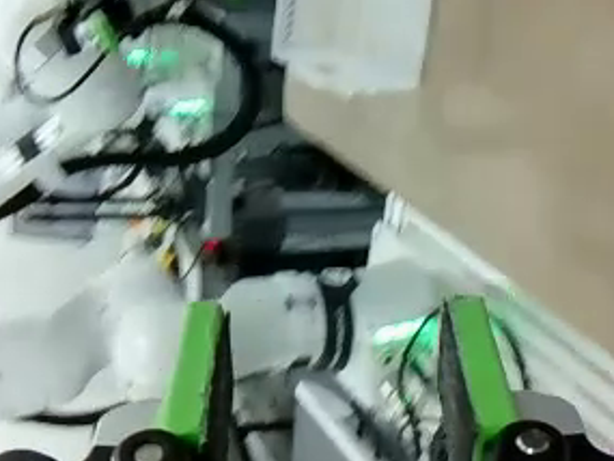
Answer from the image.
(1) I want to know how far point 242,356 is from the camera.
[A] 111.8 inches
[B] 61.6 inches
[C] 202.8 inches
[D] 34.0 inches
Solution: [D]
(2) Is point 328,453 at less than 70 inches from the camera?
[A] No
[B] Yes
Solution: [B]
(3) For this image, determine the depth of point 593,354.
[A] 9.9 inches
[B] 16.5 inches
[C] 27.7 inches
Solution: [C]
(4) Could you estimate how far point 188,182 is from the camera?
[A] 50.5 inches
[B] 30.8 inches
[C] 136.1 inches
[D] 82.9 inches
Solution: [D]
